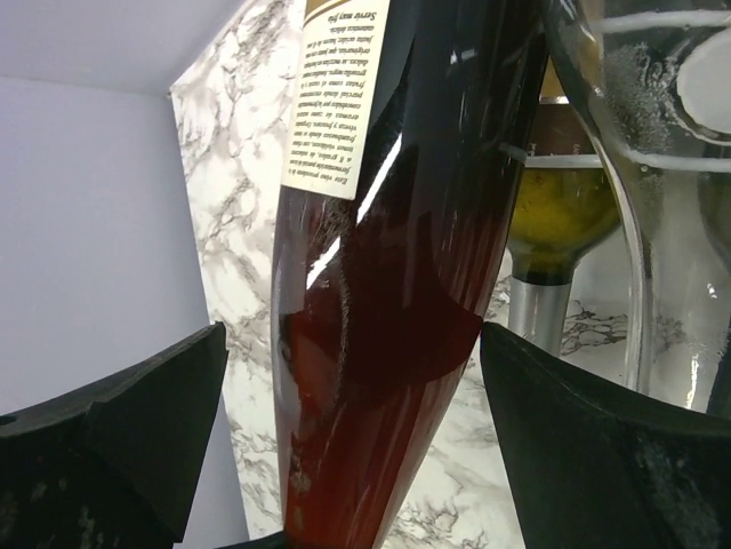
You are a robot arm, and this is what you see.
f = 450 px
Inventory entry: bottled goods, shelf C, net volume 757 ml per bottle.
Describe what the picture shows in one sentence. A gripper's two dark fingers are on either side of a dark reddish bottle with a printed label, with other glass items beside it on a white marble-patterned surface.
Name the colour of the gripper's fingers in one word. Black
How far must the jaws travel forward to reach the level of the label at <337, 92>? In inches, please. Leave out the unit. 1.1
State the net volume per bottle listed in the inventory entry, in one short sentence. The net volume listed is 757 ml per bottle.
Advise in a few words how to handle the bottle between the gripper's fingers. Grip firmly but gently; it's breakable.
